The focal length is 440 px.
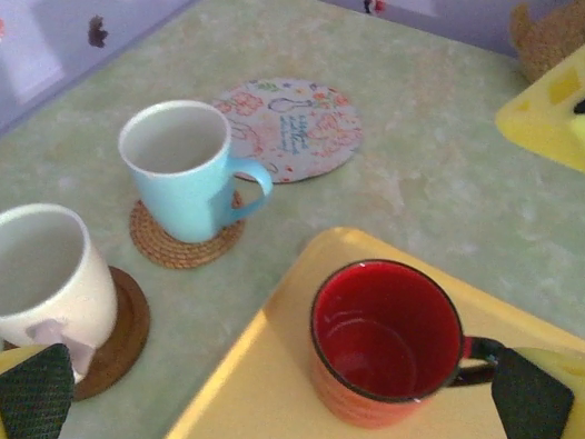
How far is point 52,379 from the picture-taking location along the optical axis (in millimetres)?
89

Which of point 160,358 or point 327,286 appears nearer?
point 327,286

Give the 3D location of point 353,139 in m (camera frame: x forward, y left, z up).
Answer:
(0.475, -0.065, 0.087)

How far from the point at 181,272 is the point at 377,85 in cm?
33.2

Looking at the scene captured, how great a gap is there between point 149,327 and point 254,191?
16.1cm

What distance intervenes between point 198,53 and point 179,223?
0.320 m

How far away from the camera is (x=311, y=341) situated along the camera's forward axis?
0.832 feet

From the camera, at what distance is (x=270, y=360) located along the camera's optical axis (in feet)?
1.083

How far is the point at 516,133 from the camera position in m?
0.154

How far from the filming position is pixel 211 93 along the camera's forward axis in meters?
0.523

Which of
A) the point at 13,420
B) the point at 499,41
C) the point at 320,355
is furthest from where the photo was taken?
the point at 499,41

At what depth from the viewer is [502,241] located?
0.401m

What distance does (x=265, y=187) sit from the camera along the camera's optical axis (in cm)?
32.2

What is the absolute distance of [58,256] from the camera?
0.301m

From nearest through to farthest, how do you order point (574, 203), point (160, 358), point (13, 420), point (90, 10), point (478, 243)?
point (13, 420), point (160, 358), point (478, 243), point (574, 203), point (90, 10)

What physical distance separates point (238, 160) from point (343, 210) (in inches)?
5.44

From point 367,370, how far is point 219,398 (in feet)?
0.355

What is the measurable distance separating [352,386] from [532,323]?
0.186 m

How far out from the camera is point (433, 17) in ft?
2.171

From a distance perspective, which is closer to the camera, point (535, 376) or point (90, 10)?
point (535, 376)

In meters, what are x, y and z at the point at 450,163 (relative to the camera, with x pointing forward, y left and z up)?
(0.458, -0.164, 0.058)

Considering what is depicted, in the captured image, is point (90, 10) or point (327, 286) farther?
point (90, 10)

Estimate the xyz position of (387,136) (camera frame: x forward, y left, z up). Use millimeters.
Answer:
(482, -104, 92)
